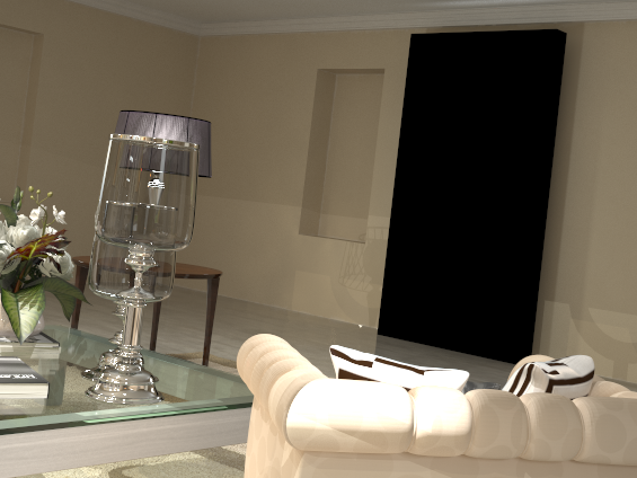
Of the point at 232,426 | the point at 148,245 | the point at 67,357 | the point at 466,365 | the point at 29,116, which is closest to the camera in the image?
the point at 148,245

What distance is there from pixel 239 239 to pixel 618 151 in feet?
11.4

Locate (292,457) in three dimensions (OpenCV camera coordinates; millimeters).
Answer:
(-48, 415, 1931)

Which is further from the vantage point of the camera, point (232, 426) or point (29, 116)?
point (29, 116)

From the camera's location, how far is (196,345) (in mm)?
5705

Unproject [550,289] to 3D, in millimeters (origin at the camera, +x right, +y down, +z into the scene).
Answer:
(1513, 326, 6458)

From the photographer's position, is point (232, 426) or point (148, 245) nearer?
point (148, 245)

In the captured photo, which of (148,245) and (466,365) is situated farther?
(466,365)

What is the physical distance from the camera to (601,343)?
620cm

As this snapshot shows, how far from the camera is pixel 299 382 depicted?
185cm

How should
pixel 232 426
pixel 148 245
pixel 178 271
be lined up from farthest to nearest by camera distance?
pixel 178 271 > pixel 232 426 > pixel 148 245

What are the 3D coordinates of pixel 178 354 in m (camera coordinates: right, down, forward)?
(-0.72, 0.59, 5.24)

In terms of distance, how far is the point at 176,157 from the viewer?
2575 mm

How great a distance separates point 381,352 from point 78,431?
3.96 m

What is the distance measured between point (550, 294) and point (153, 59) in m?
4.11

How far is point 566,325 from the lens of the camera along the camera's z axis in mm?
6367

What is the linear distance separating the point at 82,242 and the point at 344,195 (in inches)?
86.2

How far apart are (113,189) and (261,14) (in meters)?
5.84

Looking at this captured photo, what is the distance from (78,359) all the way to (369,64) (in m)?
4.25

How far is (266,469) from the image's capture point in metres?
2.15

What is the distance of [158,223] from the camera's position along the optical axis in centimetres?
256

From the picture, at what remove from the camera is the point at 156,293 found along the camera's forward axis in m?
2.85

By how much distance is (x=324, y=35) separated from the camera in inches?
312
